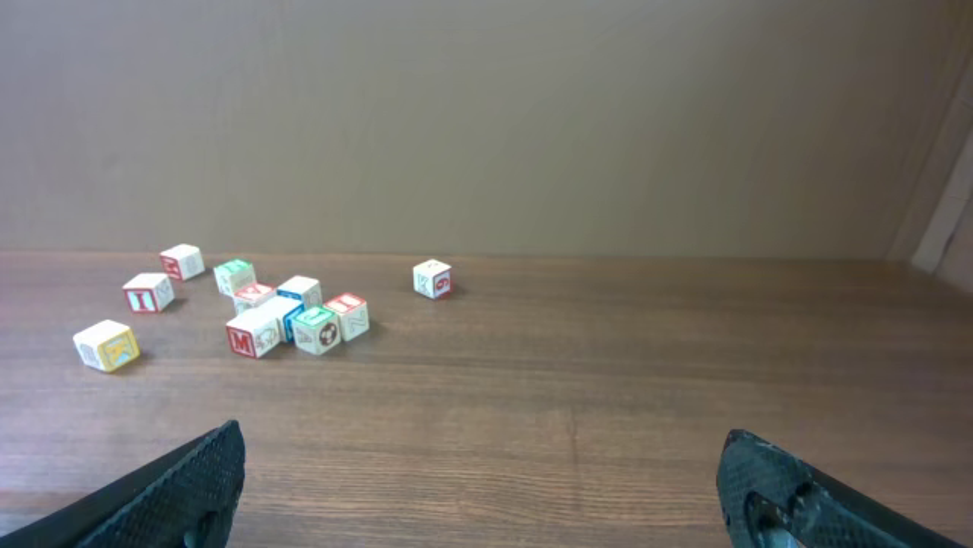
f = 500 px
Question: From the viewpoint of someone standing in front of the camera but facing away from the lens, on which side, right or left, does the green-sided wooden cube at (315, 321) sit relative to the pale wooden cube at (107, 344)?
Answer: Right

Question: Someone faces the lens and wants the pale wooden cube at (107, 344). Starting from the green-sided wooden cube at (315, 321), which way should they reach, their left or right?
Answer: Right

